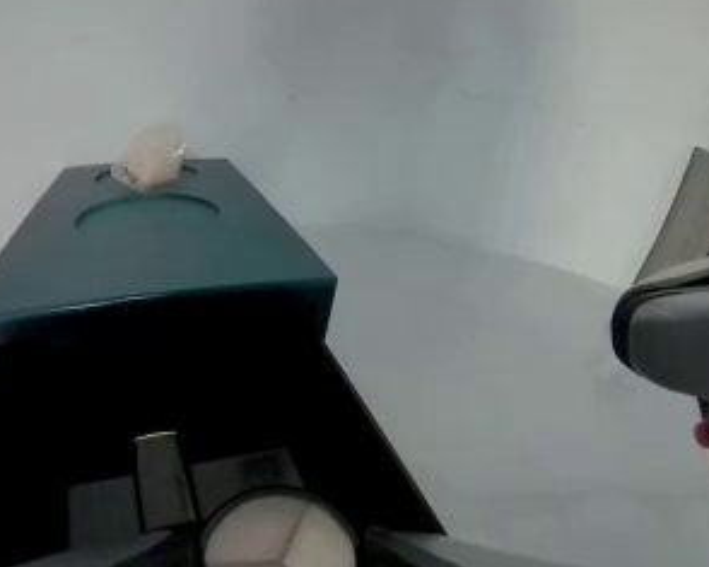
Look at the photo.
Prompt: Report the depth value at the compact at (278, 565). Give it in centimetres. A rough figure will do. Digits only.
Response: 8

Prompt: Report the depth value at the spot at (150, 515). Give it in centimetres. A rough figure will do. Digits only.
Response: 8

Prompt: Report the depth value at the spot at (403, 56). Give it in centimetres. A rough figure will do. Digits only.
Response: 36

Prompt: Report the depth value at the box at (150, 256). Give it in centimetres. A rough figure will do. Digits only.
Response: 14

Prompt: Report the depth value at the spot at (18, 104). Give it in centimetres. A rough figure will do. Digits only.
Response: 21

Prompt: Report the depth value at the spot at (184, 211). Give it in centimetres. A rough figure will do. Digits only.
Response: 19

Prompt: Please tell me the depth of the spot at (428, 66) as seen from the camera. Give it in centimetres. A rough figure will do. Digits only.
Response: 38

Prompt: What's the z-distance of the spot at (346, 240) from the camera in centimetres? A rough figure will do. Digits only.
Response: 39

